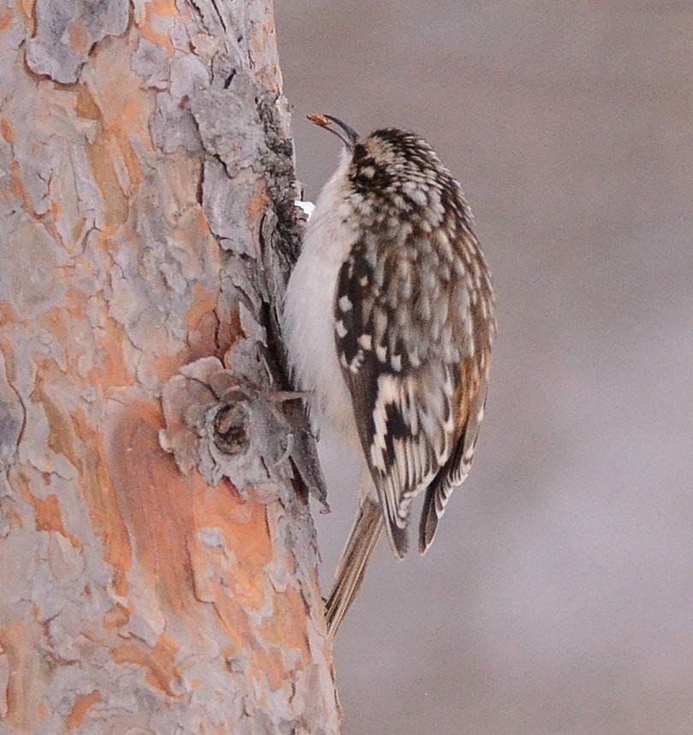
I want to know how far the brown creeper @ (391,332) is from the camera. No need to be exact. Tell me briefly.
Close to 15 inches.

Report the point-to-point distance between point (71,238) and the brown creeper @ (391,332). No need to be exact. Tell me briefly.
3 inches or so.

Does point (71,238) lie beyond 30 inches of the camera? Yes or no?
No

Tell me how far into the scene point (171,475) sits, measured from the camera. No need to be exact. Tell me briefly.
Close to 13 inches.

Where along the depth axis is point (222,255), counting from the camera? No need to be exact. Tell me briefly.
Looks like 14 inches.

